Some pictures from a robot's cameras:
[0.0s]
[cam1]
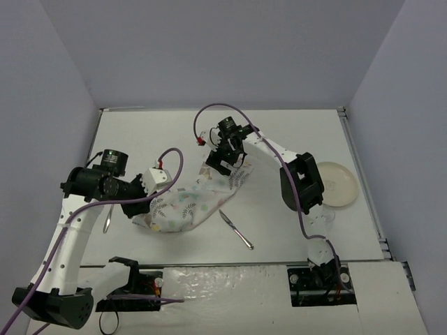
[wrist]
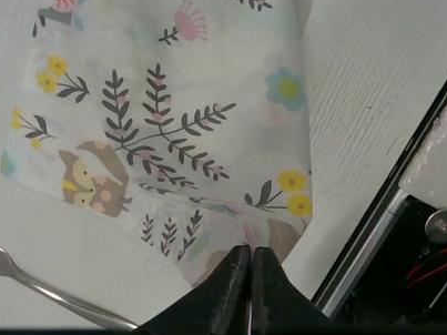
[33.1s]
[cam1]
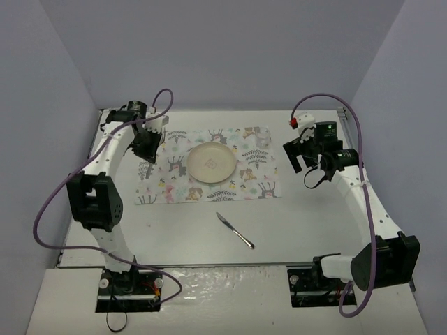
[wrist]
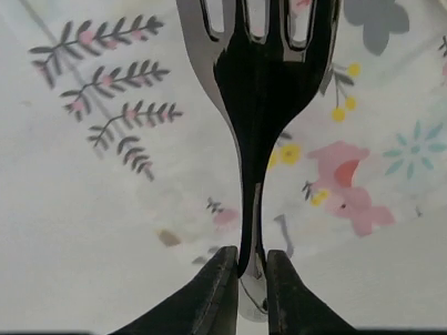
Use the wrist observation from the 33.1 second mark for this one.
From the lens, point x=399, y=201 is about 0.274m away.
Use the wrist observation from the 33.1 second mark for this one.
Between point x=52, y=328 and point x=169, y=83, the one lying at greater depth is point x=52, y=328.
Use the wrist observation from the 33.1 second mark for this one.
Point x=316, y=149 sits 0.261m from the camera.
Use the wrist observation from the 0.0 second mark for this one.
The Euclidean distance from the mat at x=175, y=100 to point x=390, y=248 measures 0.220m.
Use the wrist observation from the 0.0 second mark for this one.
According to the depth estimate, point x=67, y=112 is 0.324m from the camera.
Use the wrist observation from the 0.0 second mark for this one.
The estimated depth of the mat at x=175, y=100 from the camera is 0.260m.
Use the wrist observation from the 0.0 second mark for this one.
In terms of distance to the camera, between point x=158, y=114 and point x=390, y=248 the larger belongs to point x=390, y=248.
